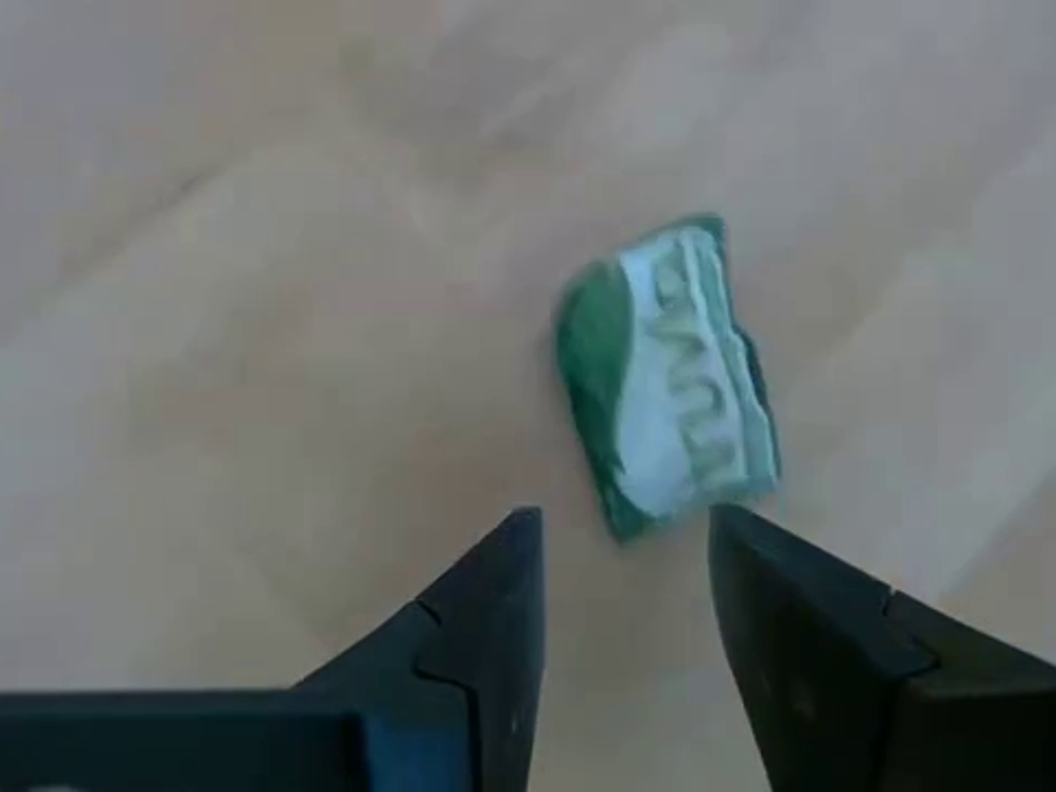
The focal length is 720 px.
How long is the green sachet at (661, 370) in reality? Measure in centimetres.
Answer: 4.3 cm
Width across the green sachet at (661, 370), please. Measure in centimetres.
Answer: 3.0 cm
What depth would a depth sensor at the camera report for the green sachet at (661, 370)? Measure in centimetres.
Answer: 11.2 cm
